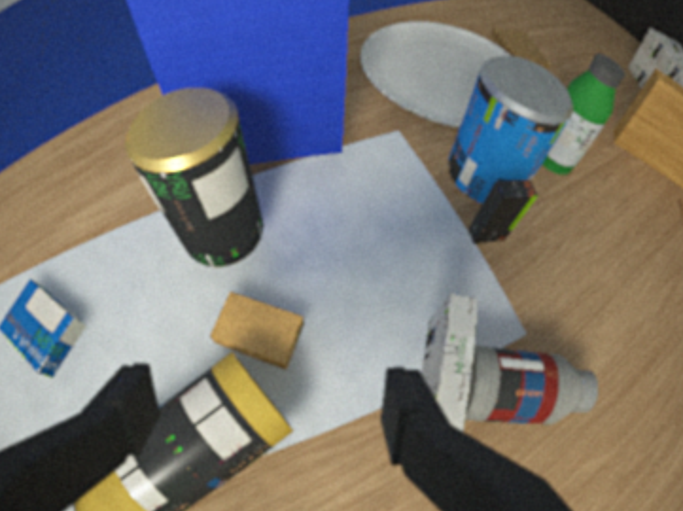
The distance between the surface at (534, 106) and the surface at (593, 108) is 9.7 centimeters.
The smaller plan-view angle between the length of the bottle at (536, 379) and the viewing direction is 88 degrees.
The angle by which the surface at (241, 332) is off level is 0 degrees.
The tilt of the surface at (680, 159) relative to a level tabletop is 90 degrees.
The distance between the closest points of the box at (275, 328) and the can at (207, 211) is 2.7 centimeters.
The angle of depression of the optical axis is 63 degrees.
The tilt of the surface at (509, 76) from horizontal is 0 degrees.
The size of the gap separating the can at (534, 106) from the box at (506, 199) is 1.7 centimeters.
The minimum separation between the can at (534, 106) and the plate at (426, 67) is 0.9 centimeters.
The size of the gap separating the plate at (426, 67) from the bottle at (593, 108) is 2.5 centimeters.
